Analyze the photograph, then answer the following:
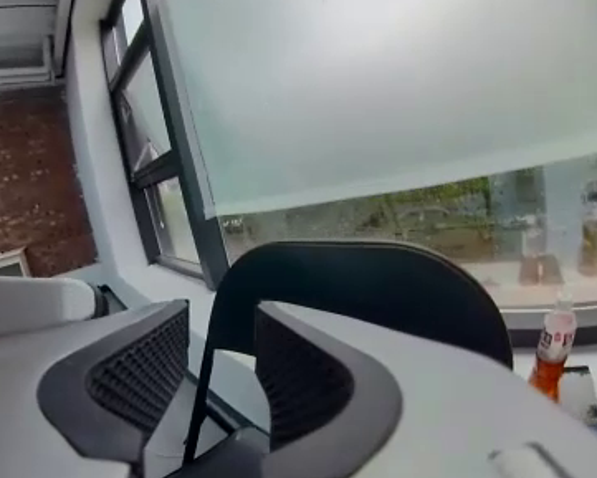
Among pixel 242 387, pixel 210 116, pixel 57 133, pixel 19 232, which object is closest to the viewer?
pixel 242 387

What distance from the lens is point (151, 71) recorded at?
1103 mm

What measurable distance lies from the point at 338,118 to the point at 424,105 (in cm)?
22.4

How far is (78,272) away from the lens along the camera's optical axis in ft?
6.699

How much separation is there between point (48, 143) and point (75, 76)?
1.043m

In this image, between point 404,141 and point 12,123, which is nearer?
point 404,141

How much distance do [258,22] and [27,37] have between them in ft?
8.552

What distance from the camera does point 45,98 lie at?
1.472m

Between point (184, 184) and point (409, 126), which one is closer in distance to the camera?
point (409, 126)

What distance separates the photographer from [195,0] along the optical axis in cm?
69.2

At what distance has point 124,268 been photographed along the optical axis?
5.112 feet

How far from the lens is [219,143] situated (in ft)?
3.131

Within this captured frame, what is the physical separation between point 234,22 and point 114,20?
1.604 metres

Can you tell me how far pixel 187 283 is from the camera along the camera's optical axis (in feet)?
4.219

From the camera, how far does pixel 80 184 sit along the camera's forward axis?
1965 mm

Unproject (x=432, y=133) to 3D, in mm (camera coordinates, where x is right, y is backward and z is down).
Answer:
(318, -537, -222)

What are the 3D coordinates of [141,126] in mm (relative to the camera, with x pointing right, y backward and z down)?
(-1112, -1425, -788)

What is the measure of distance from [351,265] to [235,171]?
0.761m

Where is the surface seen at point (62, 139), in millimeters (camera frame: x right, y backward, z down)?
(-2470, -1725, -952)

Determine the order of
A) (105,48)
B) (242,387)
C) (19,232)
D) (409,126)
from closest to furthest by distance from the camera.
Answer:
(409,126)
(242,387)
(105,48)
(19,232)

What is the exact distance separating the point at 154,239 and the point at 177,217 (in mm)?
312

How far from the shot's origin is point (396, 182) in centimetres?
63.4

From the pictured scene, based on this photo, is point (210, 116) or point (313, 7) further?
point (210, 116)
